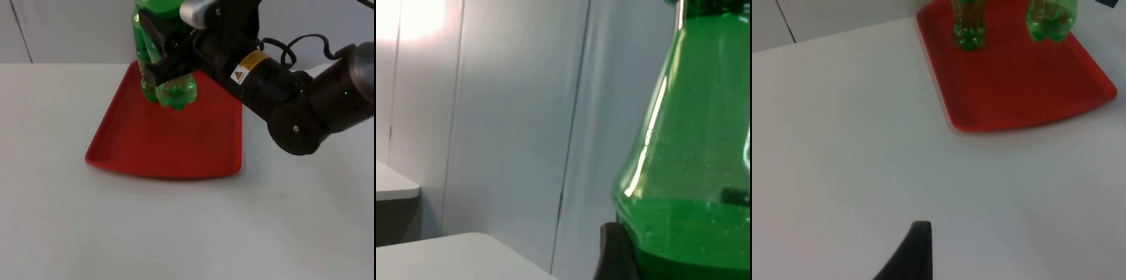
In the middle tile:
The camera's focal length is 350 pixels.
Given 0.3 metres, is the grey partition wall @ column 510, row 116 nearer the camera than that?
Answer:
Nope
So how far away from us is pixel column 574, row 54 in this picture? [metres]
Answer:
From the viewpoint of this photo, pixel column 574, row 54 is 0.569 metres away.
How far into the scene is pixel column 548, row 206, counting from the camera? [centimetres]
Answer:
The range from the camera to pixel column 548, row 206 is 61.3 centimetres.
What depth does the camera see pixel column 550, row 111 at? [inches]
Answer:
Pixel column 550, row 111 is at a depth of 24.0 inches.
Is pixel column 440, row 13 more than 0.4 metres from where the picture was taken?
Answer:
Yep
